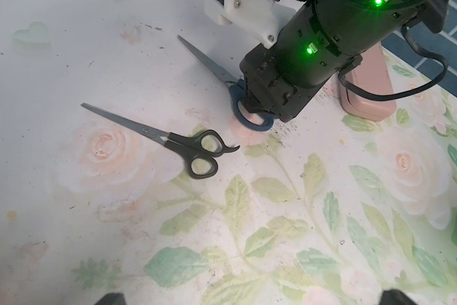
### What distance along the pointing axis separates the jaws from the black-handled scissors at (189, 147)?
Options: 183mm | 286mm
183mm

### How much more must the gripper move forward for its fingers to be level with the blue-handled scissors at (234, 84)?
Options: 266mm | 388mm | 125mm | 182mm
266mm

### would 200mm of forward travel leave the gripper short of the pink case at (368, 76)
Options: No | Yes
Yes

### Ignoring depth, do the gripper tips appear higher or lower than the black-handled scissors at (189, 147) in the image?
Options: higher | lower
lower

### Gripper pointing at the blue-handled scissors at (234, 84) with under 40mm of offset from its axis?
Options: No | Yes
Yes

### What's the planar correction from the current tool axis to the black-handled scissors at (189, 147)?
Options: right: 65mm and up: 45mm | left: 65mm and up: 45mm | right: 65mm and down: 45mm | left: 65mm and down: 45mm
left: 65mm and down: 45mm

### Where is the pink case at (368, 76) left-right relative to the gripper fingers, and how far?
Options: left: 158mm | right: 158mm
right: 158mm

